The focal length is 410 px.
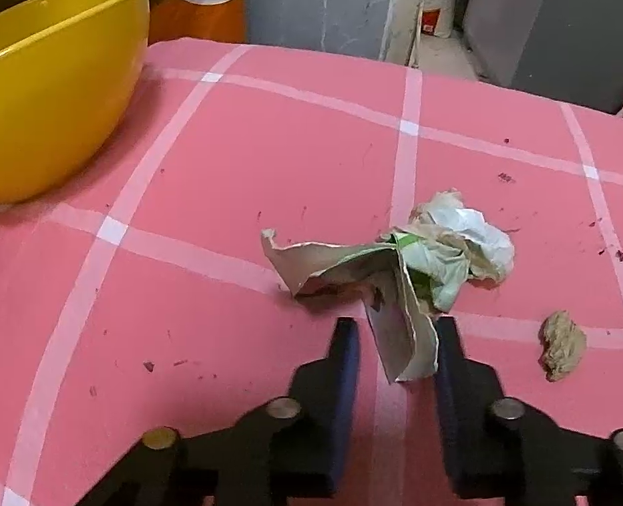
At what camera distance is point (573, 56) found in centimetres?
83.1

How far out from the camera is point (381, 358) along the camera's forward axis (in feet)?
0.410

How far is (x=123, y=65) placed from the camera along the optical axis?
5.49 inches

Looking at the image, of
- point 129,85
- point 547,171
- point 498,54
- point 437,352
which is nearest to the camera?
point 437,352

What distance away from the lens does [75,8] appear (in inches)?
6.80

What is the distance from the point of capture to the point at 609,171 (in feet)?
0.606

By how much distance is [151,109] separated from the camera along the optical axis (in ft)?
0.596

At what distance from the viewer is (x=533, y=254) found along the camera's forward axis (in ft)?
0.500

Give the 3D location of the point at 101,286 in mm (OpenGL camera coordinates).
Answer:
(-73, -12, -128)

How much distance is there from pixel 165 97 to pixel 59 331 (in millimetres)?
125

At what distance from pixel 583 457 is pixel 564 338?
74 millimetres

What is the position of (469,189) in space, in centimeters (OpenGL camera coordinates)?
(7.0, 2.8, -17.3)

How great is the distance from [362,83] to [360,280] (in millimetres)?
133

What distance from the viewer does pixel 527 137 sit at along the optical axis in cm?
19.8

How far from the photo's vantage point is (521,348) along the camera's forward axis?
5.00 inches

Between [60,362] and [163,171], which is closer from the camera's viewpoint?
[60,362]

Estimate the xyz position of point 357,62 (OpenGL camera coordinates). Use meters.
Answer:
(0.024, 0.114, -0.226)

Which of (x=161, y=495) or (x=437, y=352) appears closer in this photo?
(x=161, y=495)

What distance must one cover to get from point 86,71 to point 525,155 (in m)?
0.206

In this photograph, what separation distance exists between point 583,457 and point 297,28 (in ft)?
2.085

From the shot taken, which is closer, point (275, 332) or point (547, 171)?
point (275, 332)

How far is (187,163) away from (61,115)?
0.192 feet

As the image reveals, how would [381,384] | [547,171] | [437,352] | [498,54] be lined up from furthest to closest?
1. [498,54]
2. [547,171]
3. [381,384]
4. [437,352]
